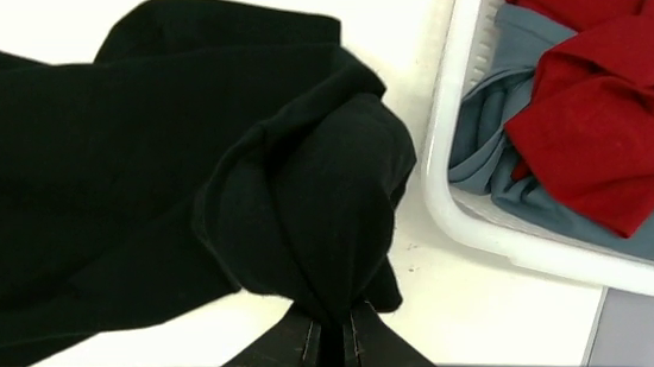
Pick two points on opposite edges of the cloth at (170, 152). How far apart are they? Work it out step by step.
Physical size: about 19.0 cm
Edge pixels: (150, 2), (191, 308)
Size in the image = sqrt((191 - 150)^2 + (308 - 2)^2) = 309 px
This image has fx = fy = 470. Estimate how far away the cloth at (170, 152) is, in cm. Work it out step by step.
Depth = focal length * physical size / size in the image = 470 * 19.0 / 309 = 28.9 cm
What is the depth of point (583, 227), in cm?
28.6
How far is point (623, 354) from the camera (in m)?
0.414
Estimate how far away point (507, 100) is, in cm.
29.7
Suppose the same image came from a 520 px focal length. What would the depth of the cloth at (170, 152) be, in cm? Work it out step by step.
Depth = focal length * physical size / size in the image = 520 * 19.0 / 309 = 32.0 cm
